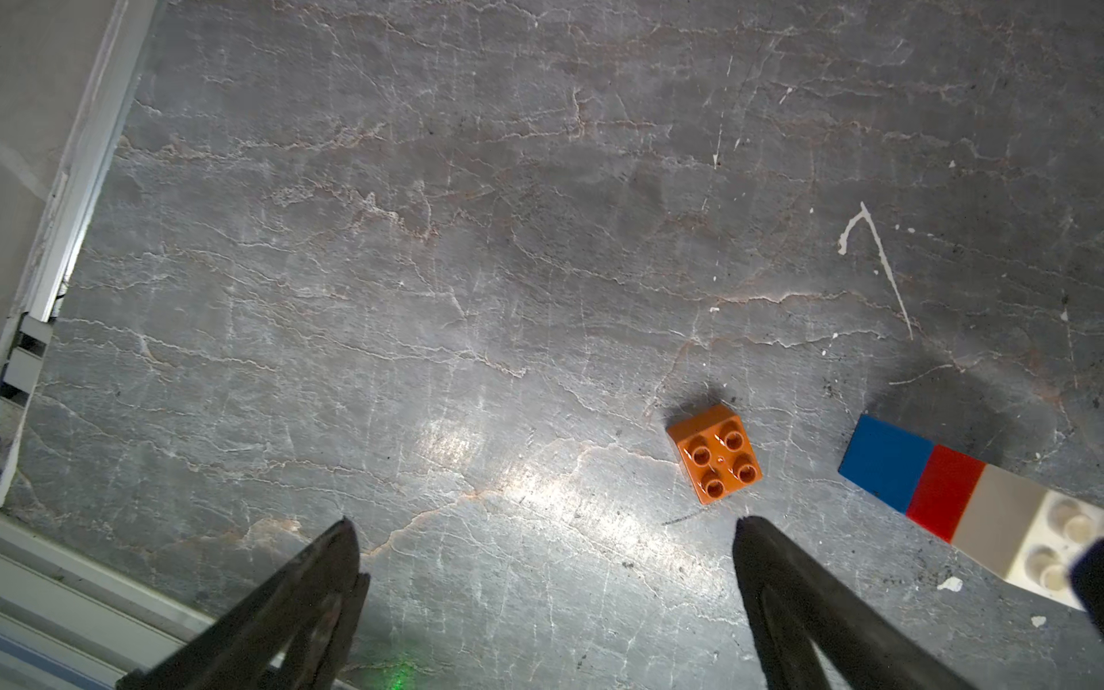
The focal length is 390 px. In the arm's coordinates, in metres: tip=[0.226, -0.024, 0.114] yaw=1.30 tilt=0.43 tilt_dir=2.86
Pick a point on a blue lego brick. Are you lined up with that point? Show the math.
Blue lego brick: pixel (883, 463)
Spot straight below the gripper: (550, 427)
Offset right in the image: about 0.153 m
Offset up in the image: about -0.010 m
Image right, in the arm's axes = (cos(yaw), sin(yaw)) = (cos(1.30), sin(1.30)) = (0.267, 0.964)
Image up, in the arm's axes = (-sin(yaw), cos(yaw)) = (-0.964, 0.267)
Move = offset right * image right + offset up * image up = 0.153 * (0.267, 0.964) + (-0.010) * (-0.964, 0.267) = (0.050, 0.145) m
Goal = tip + move = (0.226, -0.024) + (0.050, 0.145) = (0.276, 0.121) m
Distance to move = sqrt(0.050^2 + 0.145^2) = 0.153 m
Lined up (within 0.02 m)? 0.153 >= 0.02, so no
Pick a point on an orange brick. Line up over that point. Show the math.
Orange brick: pixel (710, 437)
Spot straight below the gripper: (550, 427)
Offset right in the image: about 0.074 m
Offset up in the image: about 0.001 m
Image right, in the arm's axes = (cos(yaw), sin(yaw)) = (cos(1.30), sin(1.30)) = (0.267, 0.964)
Image up, in the arm's axes = (-sin(yaw), cos(yaw)) = (-0.964, 0.267)
Move = offset right * image right + offset up * image up = 0.074 * (0.267, 0.964) + 0.001 * (-0.964, 0.267) = (0.019, 0.072) m
Goal = tip + move = (0.226, -0.024) + (0.019, 0.072) = (0.245, 0.048) m
Distance to move = sqrt(0.019^2 + 0.072^2) = 0.074 m
Already lined up (within 0.02 m)? 0.074 >= 0.02, so no
